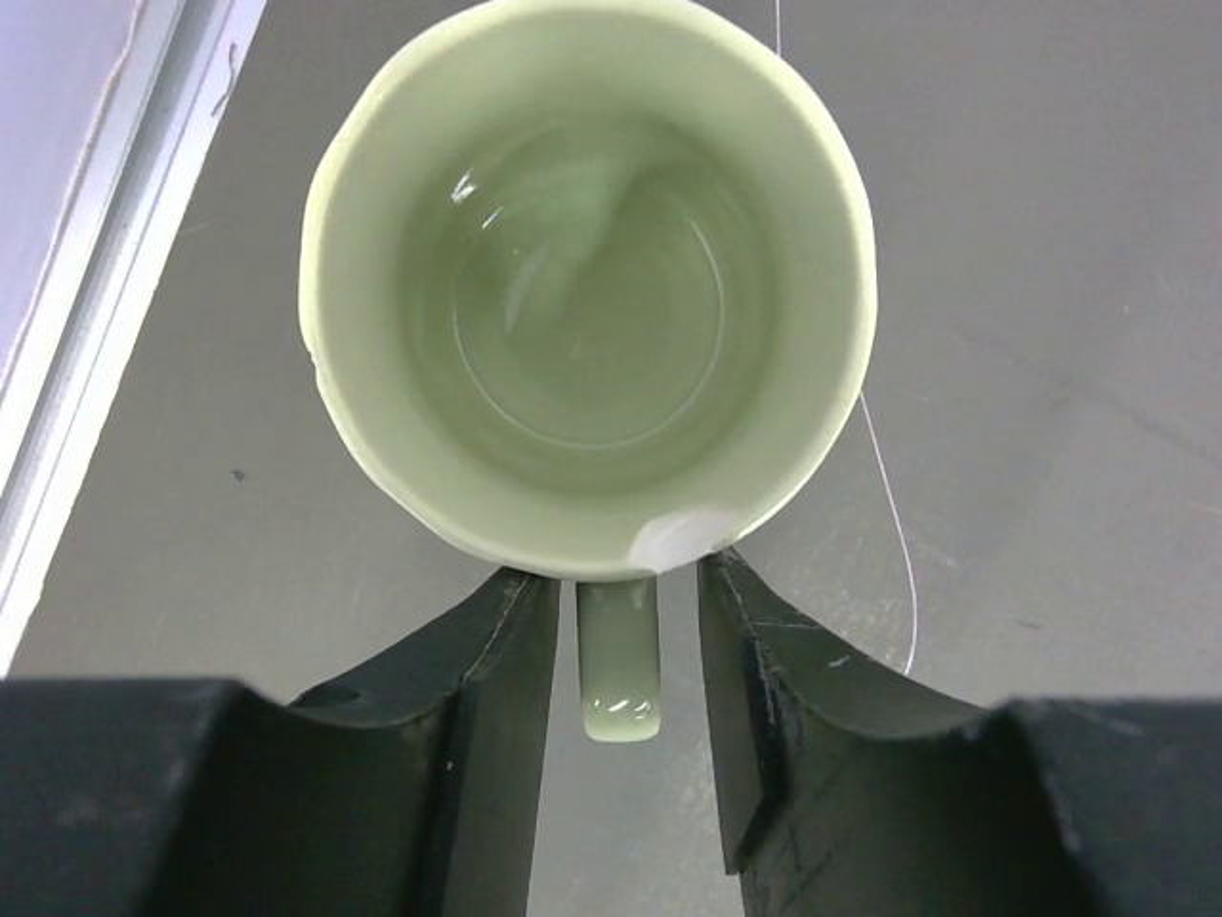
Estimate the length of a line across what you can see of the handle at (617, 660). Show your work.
True size ≈ 1.5 cm
Edges: (578, 662), (659, 659)
Size in the image = sqrt((659 - 578)^2 + (662 - 659)^2) = 81 px
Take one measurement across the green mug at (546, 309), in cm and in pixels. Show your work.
True size ≈ 8.9 cm
Edges: (319, 170), (812, 472)
Size in the image = sqrt((812 - 319)^2 + (472 - 170)^2) = 578 px
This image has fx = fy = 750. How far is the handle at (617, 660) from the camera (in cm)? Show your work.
Distance = focal length * true size / size in the image = 750 * 1.5 / 81 = 13.9 cm
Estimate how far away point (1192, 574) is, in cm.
21.6
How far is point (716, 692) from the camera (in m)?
0.12
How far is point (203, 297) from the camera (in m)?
0.19
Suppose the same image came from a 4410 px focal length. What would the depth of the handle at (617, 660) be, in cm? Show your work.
Distance = focal length * true size / size in the image = 4410 * 1.5 / 81 = 81.7 cm
